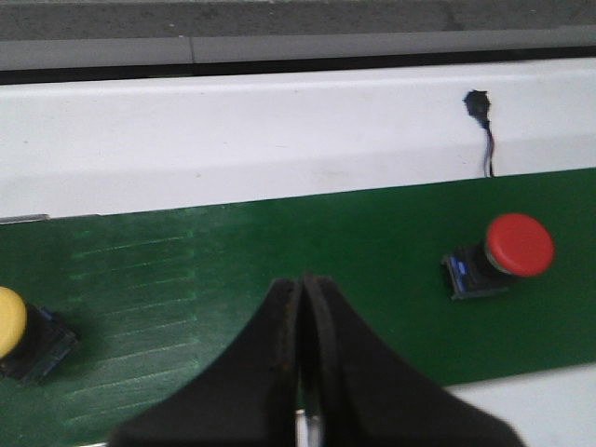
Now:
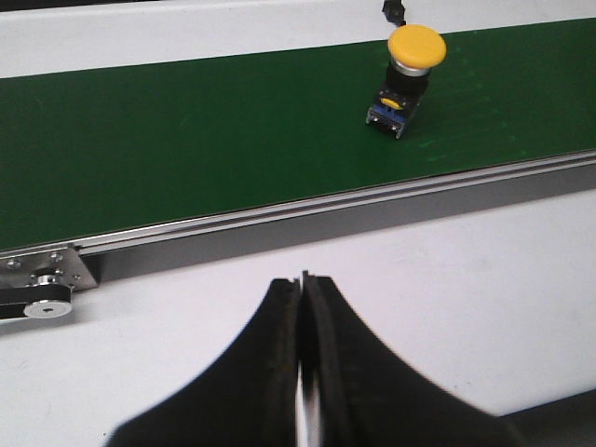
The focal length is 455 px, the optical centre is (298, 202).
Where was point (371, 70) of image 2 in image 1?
[457, 220]
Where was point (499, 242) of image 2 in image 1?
[578, 419]
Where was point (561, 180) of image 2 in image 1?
out of view
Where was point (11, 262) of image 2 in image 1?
out of view
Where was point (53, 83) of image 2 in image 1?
[107, 225]
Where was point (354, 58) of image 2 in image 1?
[438, 201]
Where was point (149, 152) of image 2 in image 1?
[209, 326]
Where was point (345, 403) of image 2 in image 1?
on the gripper
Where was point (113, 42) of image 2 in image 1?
[167, 129]
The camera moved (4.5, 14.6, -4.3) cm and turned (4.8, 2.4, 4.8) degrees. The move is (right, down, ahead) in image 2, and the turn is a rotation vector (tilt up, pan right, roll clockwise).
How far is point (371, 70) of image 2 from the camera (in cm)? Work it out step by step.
Same point in image 1: (457, 220)
Lens distortion: small
With the camera's turn undone = (457, 220) rotated by (-4.8, -2.4, -4.8) degrees = (439, 245)
Shift in y = 245 - 70 = 175 px
Pixels from centre = 245 - 202 = 43 px
Depth = (focal length × move down - pixels from centre × move ahead) / shift = (455 × 14.6 - 43 × (-4.3)) / 175 = (6643 - (-184.9)) / 175 = 6827.9 / 175 = 39.0 cm
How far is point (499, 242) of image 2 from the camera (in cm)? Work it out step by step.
Same point in image 1: (578, 419)
Lens distortion: small
With the camera's turn undone = (578, 419) rotated by (-4.8, -2.4, -4.8) degrees = (582, 437)
Shift in y = 437 - 242 = 195 px
Pixels from centre = 437 - 202 = 235 px
Depth = (focal length × move down - pixels from centre × move ahead) / shift = (455 × 14.6 - 235 × (-4.3)) / 195 = (6643 - (-1010.5)) / 195 = 7653.5 / 195 = 39.2 cm
